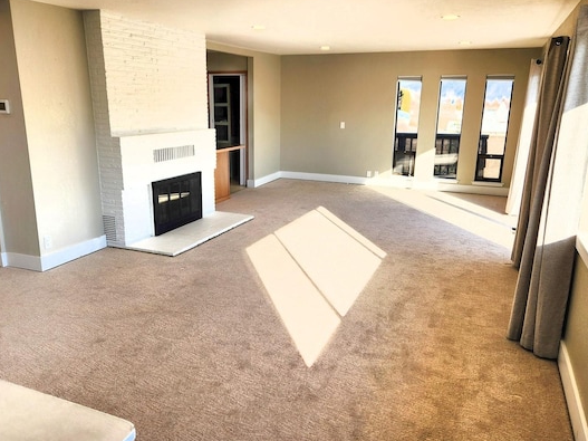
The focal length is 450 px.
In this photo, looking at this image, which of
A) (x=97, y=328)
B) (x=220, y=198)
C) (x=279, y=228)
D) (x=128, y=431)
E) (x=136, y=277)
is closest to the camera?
(x=128, y=431)

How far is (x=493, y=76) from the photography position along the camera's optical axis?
25.4ft

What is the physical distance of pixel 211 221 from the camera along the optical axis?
6002mm

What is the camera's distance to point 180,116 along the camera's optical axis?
5.68 m

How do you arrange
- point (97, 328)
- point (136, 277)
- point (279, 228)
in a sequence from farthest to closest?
point (279, 228) > point (136, 277) > point (97, 328)

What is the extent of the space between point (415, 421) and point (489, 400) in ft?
1.62

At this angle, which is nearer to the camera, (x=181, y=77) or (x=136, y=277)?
(x=136, y=277)

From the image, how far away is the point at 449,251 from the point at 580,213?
7.80 feet

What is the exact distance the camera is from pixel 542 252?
2835 millimetres

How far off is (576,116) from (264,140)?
659 centimetres

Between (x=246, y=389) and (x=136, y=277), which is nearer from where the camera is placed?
(x=246, y=389)

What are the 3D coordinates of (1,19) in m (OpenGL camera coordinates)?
(-2.53, 1.74, -3.79)

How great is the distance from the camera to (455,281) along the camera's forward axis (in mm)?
4198

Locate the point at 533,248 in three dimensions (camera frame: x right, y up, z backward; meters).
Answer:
(1.71, -0.20, -3.24)

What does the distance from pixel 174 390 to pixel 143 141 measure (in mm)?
3158

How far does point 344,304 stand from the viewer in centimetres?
372

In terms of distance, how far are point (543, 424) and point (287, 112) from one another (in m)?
7.73

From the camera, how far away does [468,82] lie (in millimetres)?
7846

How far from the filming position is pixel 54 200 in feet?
14.2

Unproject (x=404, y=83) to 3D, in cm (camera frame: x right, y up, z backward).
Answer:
(206, 256, -836)

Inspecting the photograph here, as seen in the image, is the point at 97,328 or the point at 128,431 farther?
the point at 97,328

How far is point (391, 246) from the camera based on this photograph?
5254 mm

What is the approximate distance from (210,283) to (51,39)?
274 centimetres
